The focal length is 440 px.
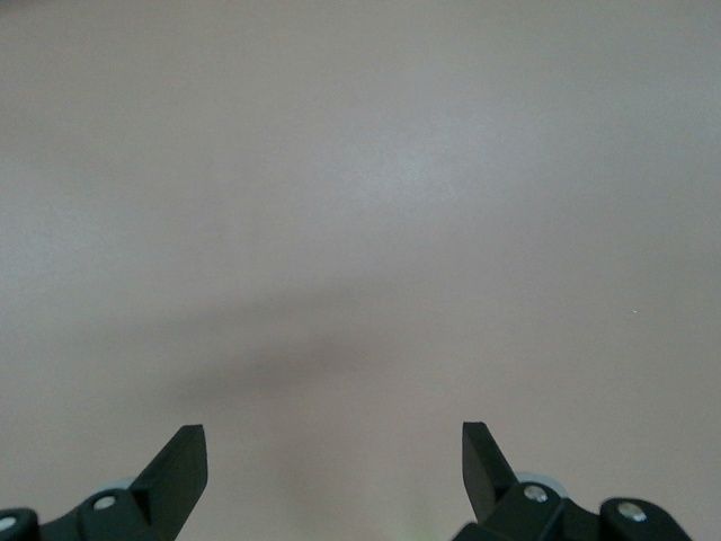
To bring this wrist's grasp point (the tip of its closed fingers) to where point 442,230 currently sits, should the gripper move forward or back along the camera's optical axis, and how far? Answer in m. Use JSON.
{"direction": "forward", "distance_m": 0.479}

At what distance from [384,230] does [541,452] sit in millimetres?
415

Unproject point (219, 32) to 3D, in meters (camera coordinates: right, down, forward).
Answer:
(-0.212, -0.353, 0.636)

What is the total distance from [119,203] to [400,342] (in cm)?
46.9

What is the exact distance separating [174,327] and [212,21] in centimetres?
45.8

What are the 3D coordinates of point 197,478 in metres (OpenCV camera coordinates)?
(-0.056, 0.069, 0.145)

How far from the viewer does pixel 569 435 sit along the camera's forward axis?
25.94 inches

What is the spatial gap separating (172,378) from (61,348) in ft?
0.578

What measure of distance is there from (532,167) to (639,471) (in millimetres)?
492

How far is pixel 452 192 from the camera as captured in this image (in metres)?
0.641

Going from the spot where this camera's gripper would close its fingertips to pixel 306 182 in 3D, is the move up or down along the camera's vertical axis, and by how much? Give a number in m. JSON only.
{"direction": "up", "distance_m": 0.193}

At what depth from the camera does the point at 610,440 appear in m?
0.658

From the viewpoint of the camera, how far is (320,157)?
2.104ft

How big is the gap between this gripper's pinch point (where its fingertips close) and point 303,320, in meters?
0.496

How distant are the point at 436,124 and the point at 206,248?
0.386 m

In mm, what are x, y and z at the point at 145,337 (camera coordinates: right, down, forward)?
(-332, 100, 661)

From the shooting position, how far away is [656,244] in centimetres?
63.9

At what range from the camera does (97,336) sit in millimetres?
659

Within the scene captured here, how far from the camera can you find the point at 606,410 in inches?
25.78

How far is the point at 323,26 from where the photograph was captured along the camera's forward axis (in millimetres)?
630

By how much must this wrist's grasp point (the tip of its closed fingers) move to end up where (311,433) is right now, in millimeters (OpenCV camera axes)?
(-69, 189, 507)

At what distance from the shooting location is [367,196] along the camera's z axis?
2.110 ft
